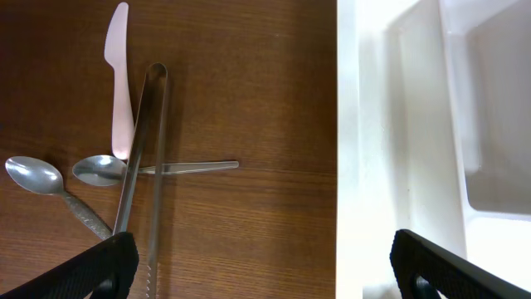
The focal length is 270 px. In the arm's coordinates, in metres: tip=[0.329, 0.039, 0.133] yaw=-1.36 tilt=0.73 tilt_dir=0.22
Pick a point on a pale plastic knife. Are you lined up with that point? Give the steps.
Pale plastic knife: pixel (114, 41)
Where the gripper would land if it went straight down: (265, 233)
Offset right in the picture ≈ -0.158 m
Offset up in the picture ≈ 0.187 m
Picture right, in the arm's axes = (cos(yaw), sin(yaw)) = (cos(-1.36), sin(-1.36)) = (0.209, -0.978)
Picture up, in the arm's axes = (-sin(yaw), cos(yaw)) = (0.978, 0.209)
Move = offset right * picture right + offset up * picture up = -0.158 * (0.209, -0.978) + 0.187 * (0.978, 0.209) = (0.150, 0.194) m
New position = tip + move = (0.329, 0.039) + (0.150, 0.194) = (0.479, 0.233) m
Distance to move = sqrt(0.150^2 + 0.194^2) = 0.245 m
Lined up (within 0.02 m)? 0.245 >= 0.02, so no
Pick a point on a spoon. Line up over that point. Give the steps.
Spoon: pixel (36, 175)
Where the gripper would land if it went straight down: (265, 233)
Offset right in the picture ≈ -0.195 m
Offset up in the picture ≈ 0.045 m
Picture right, in the arm's axes = (cos(yaw), sin(yaw)) = (cos(-1.36), sin(-1.36)) = (0.209, -0.978)
Picture up, in the arm's axes = (-sin(yaw), cos(yaw)) = (0.978, 0.209)
Move = offset right * picture right + offset up * picture up = -0.195 * (0.209, -0.978) + 0.045 * (0.978, 0.209) = (0.003, 0.200) m
New position = tip + move = (0.329, 0.039) + (0.003, 0.200) = (0.332, 0.239) m
Distance to move = sqrt(0.003^2 + 0.200^2) = 0.200 m
Lined up before the move (within 0.02 m)? 0.200 >= 0.02, so no
